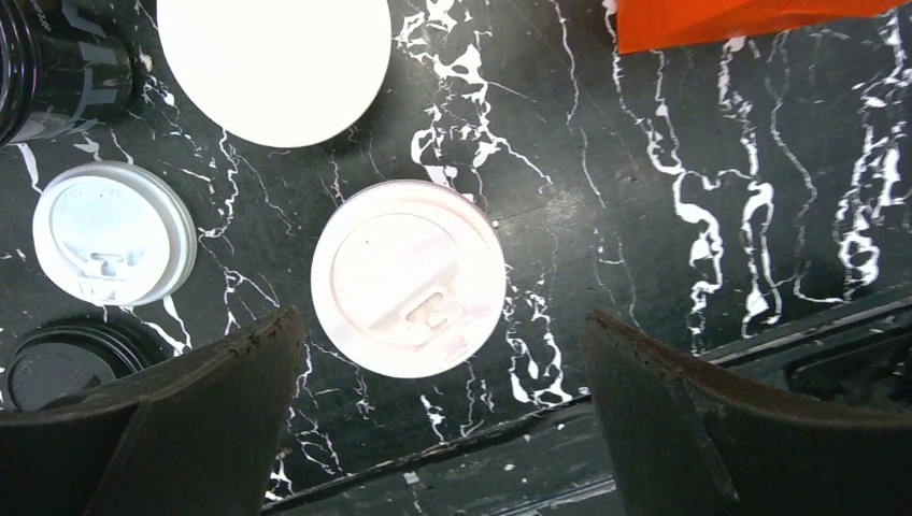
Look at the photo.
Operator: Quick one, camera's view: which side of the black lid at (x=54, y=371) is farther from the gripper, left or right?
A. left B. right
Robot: A
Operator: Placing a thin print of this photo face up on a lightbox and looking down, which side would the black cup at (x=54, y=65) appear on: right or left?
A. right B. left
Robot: B
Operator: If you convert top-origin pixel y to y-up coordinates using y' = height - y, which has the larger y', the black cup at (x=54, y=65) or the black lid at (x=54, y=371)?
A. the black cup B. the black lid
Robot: A
